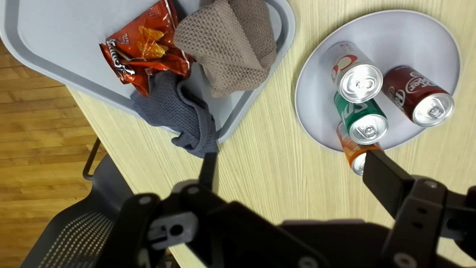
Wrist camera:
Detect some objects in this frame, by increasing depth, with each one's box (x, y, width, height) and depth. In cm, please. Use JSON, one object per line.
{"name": "brown cloth", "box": [174, 0, 102, 97], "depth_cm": 34.2}
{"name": "white soda can", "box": [326, 42, 57, 61], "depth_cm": 35.3}
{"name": "dark red soda can", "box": [382, 66, 72, 61], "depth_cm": 36.8}
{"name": "green soda can", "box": [334, 92, 54, 53], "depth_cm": 38.9}
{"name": "red chip bag", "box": [100, 0, 93, 96], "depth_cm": 40.1}
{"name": "dark gray cloth", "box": [131, 71, 88, 87], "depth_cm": 42.0}
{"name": "light purple plate", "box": [295, 10, 166, 141], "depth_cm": 42.2}
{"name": "orange soda can", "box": [337, 122, 46, 54], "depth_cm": 43.1}
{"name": "gray tray", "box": [0, 0, 295, 143], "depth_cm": 45.0}
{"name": "black chair", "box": [20, 139, 113, 129], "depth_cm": 88.8}

